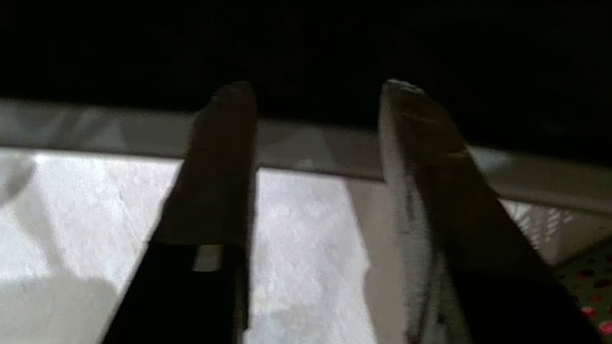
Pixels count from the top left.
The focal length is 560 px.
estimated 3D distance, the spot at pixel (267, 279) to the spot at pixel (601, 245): 0.359 m.
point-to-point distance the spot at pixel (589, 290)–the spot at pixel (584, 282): 0.014 m.
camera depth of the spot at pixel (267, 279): 0.561 m.
